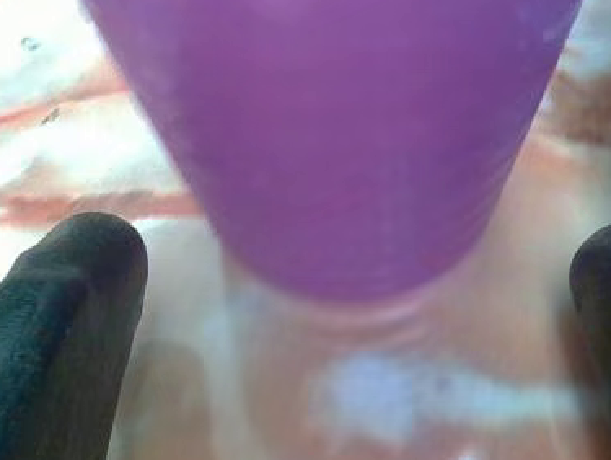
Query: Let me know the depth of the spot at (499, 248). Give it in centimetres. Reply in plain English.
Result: About 12.2 cm.
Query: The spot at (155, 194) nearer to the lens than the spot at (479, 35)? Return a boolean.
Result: false
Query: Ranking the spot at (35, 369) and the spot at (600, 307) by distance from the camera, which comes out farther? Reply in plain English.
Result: The spot at (600, 307).
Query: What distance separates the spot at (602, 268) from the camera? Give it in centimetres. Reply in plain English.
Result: Estimated at 8.7 cm.
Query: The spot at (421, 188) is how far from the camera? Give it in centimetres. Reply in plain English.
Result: Its depth is about 9.2 cm.
